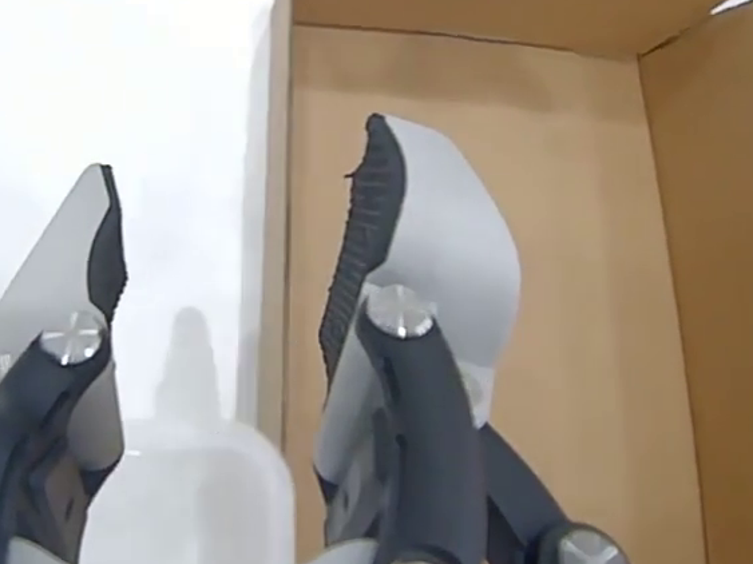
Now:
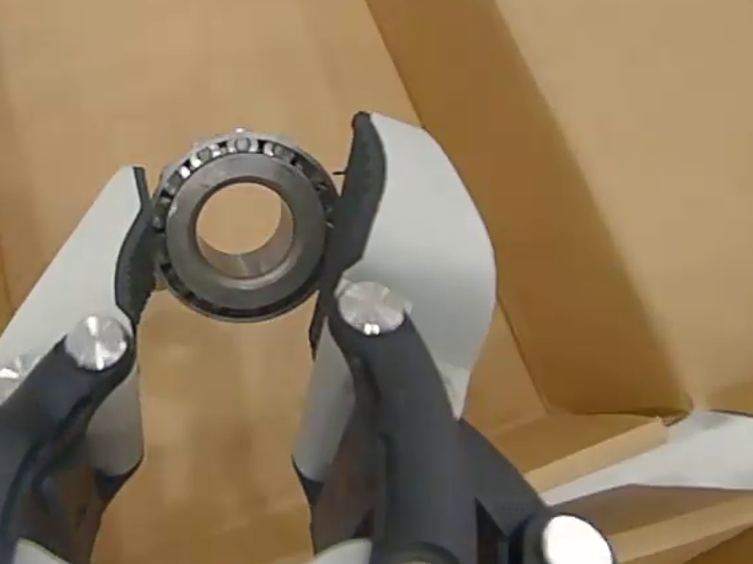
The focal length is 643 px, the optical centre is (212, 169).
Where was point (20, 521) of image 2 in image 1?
on the gripper
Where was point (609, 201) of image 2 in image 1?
out of view
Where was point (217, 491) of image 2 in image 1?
out of view
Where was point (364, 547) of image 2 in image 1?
on the gripper
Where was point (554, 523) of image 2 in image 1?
on the gripper
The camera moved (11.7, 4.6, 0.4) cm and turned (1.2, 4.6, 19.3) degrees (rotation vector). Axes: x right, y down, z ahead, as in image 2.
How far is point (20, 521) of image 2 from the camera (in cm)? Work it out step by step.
Same point in image 1: it moves with the camera, so can't triangulate
Estimated depth: about 6.9 cm
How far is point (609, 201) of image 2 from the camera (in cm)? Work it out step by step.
Same point in image 1: out of view, so can't triangulate
Estimated depth: about 21.6 cm
